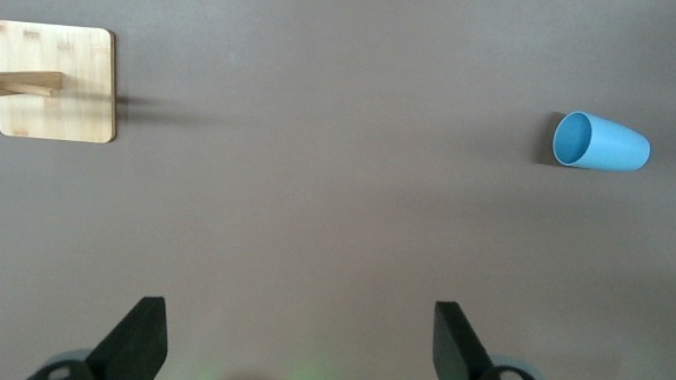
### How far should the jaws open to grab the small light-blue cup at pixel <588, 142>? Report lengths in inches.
2.7

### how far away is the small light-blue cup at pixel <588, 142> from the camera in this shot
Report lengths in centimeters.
63.2

